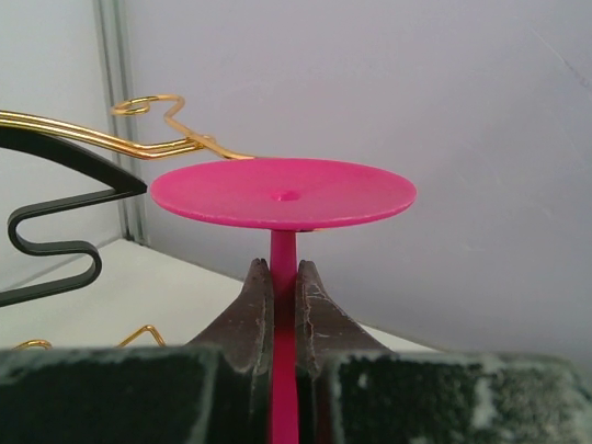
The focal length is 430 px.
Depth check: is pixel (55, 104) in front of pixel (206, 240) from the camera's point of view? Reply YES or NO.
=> YES
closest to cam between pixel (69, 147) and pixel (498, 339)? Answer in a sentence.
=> Pixel (69, 147) is nearer.
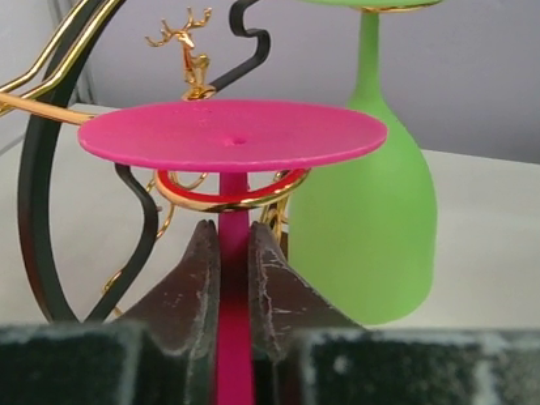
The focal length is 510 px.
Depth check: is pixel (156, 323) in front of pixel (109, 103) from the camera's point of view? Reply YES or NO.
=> YES
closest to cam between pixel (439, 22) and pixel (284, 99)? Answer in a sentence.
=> Pixel (439, 22) is nearer.
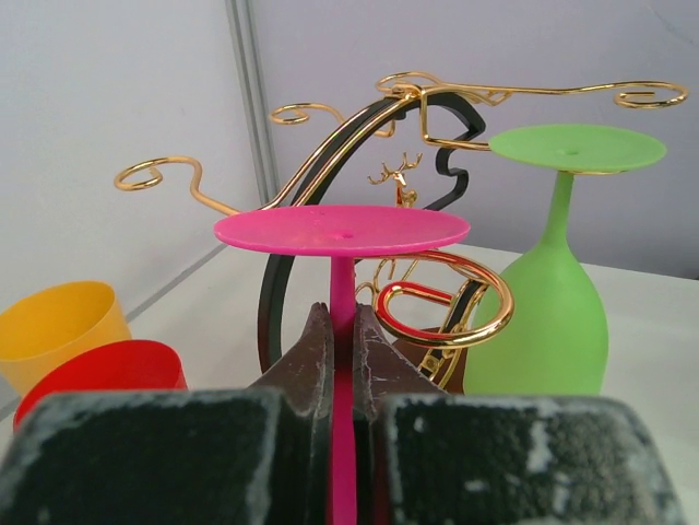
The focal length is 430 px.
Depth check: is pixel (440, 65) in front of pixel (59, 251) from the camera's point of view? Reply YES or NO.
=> NO
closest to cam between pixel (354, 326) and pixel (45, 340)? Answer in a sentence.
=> Pixel (354, 326) is nearer.
